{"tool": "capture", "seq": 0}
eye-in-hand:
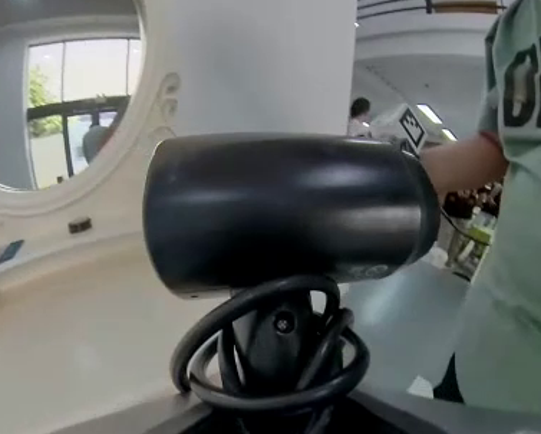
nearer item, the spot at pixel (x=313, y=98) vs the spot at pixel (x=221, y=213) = spot at pixel (x=221, y=213)
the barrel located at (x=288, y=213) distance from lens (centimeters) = 7.9
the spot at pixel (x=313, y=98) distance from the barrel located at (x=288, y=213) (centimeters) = 85.5
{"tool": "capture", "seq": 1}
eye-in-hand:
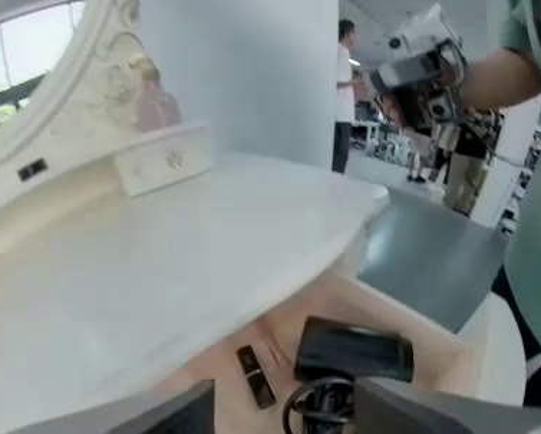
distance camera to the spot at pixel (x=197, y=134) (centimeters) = 39.8
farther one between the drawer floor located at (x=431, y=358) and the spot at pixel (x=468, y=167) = spot at pixel (x=468, y=167)
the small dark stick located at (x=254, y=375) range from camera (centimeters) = 20.1
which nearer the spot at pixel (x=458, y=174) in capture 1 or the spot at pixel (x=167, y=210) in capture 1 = spot at pixel (x=167, y=210) in capture 1
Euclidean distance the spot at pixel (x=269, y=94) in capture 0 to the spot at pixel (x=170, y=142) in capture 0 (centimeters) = 68.7
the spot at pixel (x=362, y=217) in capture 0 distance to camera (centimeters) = 8.1
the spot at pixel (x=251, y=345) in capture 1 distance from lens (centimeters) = 24.1
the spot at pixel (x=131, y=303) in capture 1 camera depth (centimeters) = 15.7
